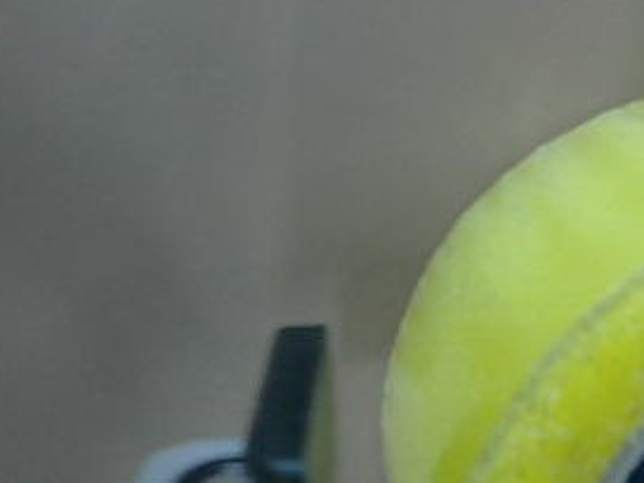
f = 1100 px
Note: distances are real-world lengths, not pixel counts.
distance between point (458, 203) and point (553, 295) = 4.0 cm
lens-to-point (553, 295) distance = 12.5 cm
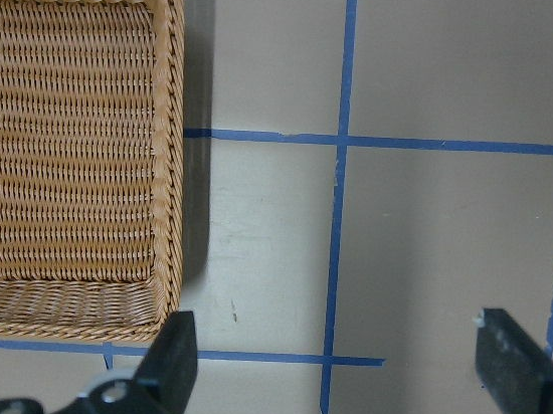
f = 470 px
distance between point (269, 316) and point (108, 251) = 18.1 cm
lens-to-point (41, 240) distance = 49.4 cm
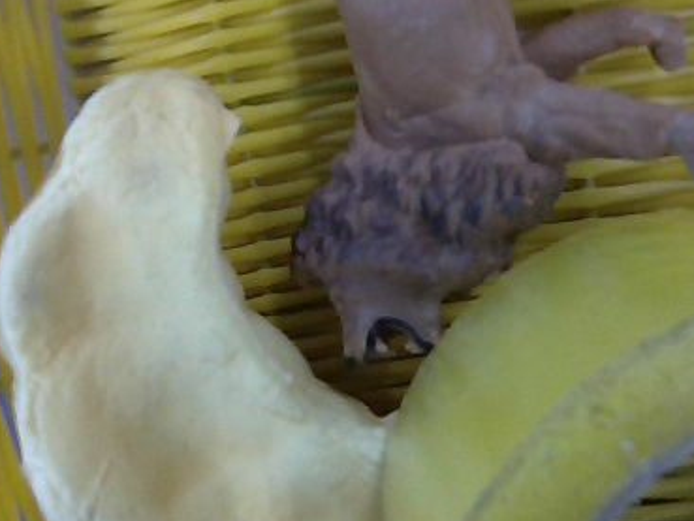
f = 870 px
distance between point (497, 358) and point (256, 12) = 8.9 cm
lens-to-point (256, 12) distance = 17.7 cm
